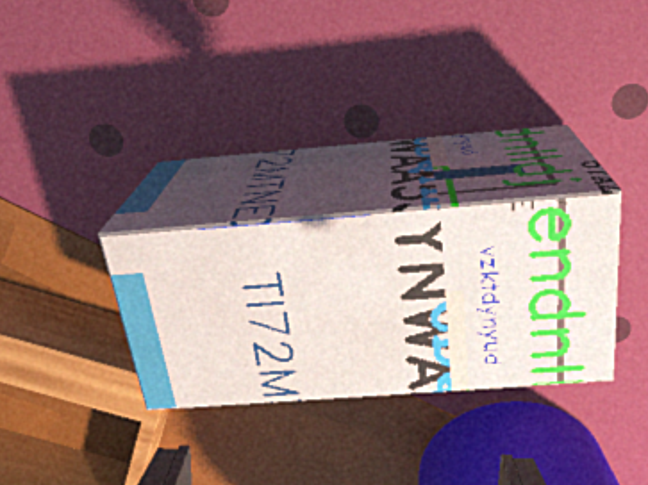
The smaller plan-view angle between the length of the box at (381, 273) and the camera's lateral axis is 7 deg.
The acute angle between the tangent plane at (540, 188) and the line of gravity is 1 deg.
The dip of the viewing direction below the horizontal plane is 63 deg.
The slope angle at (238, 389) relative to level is 0 deg.
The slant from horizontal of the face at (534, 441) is 87 deg.
